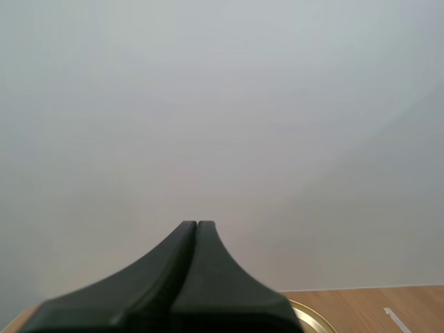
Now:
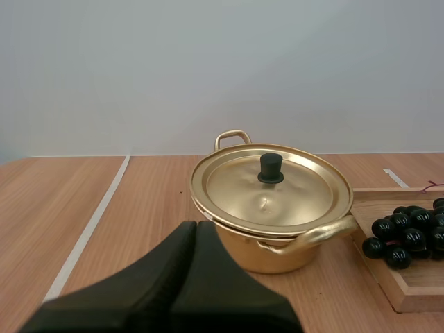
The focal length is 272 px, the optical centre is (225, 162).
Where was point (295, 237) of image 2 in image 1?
out of view
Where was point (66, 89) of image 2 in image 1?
[96, 239]
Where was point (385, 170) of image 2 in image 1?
[385, 310]
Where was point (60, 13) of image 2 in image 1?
[101, 185]
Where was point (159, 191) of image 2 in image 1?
out of view
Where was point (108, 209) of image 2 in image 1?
out of view
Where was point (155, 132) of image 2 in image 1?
hidden
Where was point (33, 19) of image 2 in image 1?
[80, 189]
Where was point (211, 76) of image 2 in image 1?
[219, 227]
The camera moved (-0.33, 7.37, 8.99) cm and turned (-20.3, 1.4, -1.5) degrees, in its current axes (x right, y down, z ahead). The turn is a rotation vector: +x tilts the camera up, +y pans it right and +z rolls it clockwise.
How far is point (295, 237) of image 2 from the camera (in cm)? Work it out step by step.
Same point in image 1: out of view, so can't triangulate
Estimated depth ~ 22.1 cm
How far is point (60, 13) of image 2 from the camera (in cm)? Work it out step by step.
Same point in image 1: (101, 185)
Lens distortion: small
Without the rotation = (101, 185) rotated by (20.3, -1.4, 1.5) degrees = (89, 83)
Shift in y = 83 - 13 = 70 px
Pixels from centre = 83 - 162 = -79 px
Depth = (focal length * move down - pixels from centre * move ahead) / shift = (272 * 7.37 - (-79) * 8.99) / 70 = (2004.64 - (-710.21)) / 70 = 2714.85 / 70 = 38.8 cm
